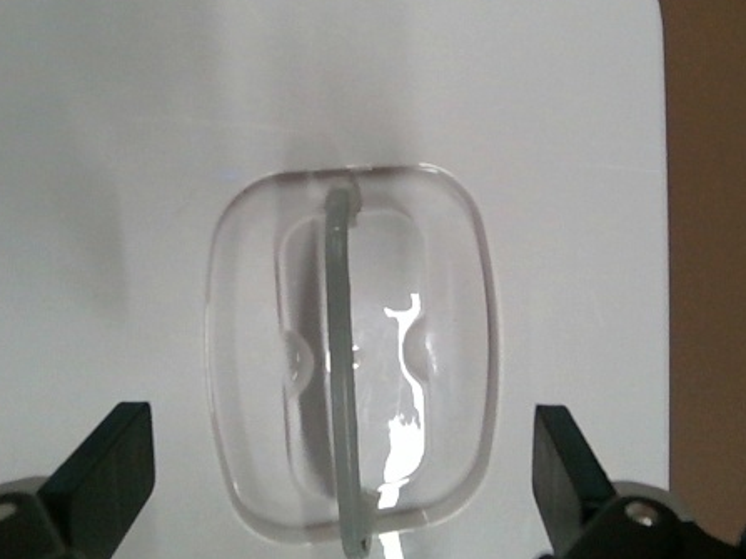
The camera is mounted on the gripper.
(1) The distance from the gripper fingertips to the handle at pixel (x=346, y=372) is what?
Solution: approx. 4.3 centimetres
